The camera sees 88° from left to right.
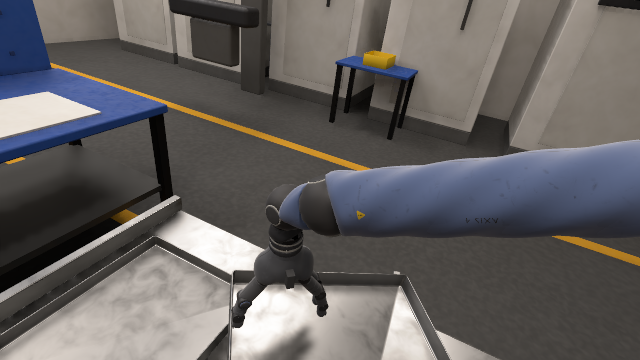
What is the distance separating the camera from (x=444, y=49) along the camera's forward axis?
3.904 meters

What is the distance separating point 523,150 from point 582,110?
67.0 cm

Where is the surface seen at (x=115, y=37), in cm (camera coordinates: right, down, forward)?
(-437.7, -305.0, 712.5)

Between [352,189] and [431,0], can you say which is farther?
[431,0]

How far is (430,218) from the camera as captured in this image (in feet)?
1.223

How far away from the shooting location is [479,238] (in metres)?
2.609

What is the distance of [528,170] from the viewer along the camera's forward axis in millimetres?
329

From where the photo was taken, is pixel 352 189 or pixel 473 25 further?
pixel 473 25

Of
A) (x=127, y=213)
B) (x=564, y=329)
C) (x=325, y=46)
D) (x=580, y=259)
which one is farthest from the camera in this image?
(x=325, y=46)

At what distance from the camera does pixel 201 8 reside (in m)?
3.580

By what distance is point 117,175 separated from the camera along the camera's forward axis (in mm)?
2173

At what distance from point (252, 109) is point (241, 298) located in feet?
13.350

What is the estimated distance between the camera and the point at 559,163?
31.7 cm

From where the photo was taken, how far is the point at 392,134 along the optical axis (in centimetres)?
407.3

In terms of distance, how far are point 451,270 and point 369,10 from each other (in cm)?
356.7

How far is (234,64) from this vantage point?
3.826 meters

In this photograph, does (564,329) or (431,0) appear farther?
(431,0)

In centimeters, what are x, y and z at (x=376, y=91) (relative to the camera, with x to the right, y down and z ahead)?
(76.1, -119.1, 448.1)

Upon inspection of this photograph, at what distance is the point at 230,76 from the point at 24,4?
3496mm

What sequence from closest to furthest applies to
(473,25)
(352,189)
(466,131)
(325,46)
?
(352,189) < (473,25) < (466,131) < (325,46)

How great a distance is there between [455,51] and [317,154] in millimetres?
2042

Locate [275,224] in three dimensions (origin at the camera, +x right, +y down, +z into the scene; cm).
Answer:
(-7.1, 7.1, 52.9)

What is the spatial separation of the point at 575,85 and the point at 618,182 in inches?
159.32
